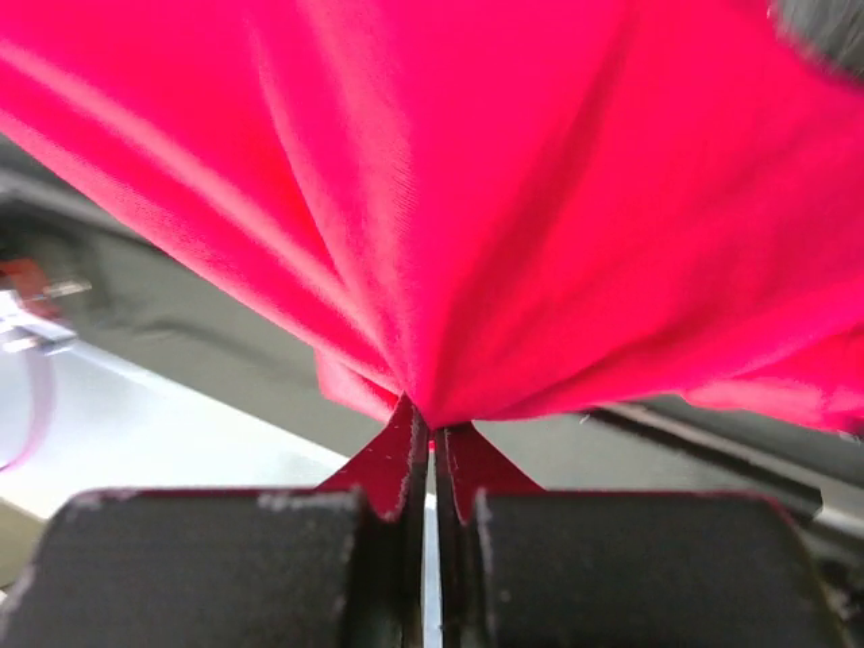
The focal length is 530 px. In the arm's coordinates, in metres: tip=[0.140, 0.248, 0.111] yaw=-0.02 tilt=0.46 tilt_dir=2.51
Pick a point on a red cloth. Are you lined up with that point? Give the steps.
Red cloth: at (517, 209)
Going straight down, the gripper lands at: (526, 242)
Error right in the image ≈ 0.010 m
Error up in the image ≈ 0.041 m
Image right, in the arm's axes = (cos(yaw), sin(yaw)) = (cos(-0.02), sin(-0.02)) = (1.000, -0.020)
Image up, in the arm's axes = (-sin(yaw), cos(yaw)) = (0.020, 1.000)
Move = error right × image right + error up × image up = 0.010 × (1.000, -0.020) + 0.041 × (0.020, 1.000) = (0.011, 0.041) m
New position = tip + move = (0.140, 0.248) + (0.011, 0.041) = (0.151, 0.289) m
Length of the move = √(0.011² + 0.041²) = 0.042 m
Lined up (within 0.02 m)? 0.042 ≥ 0.02, so no
